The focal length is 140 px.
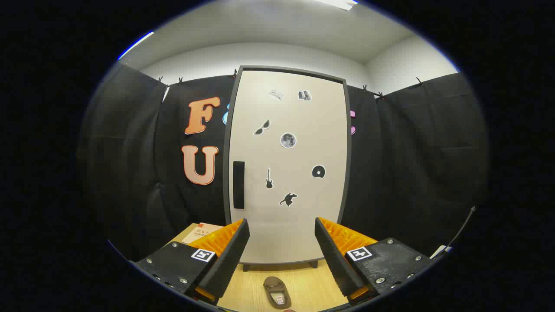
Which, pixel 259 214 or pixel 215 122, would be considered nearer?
pixel 259 214

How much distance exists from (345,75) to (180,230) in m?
2.214

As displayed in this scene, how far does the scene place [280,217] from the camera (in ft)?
1.290

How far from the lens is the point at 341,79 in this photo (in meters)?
0.399

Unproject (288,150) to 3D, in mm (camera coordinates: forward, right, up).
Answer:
(387, 21, 35)

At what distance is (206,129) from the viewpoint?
86.7 centimetres

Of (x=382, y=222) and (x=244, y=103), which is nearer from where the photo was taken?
(x=244, y=103)

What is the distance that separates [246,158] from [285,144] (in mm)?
113

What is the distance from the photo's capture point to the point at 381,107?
0.924 m

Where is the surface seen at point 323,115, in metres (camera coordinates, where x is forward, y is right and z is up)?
(0.395, 0.128, 0.162)

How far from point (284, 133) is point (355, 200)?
90.0 cm

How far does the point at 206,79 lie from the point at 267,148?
1.078 m

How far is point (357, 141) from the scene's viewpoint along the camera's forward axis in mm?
947

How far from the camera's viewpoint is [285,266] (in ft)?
1.576

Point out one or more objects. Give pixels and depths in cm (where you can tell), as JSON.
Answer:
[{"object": "single brown shoe", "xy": [277, 292]}, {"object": "dark vertical handle", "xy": [239, 185], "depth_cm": 34.9}, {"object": "cardboard box", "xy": [201, 232], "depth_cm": 55.9}, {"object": "shoe cabinet", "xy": [288, 165], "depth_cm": 38.8}]

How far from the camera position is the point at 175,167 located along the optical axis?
0.849 meters

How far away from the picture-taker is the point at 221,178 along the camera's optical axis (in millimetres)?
873
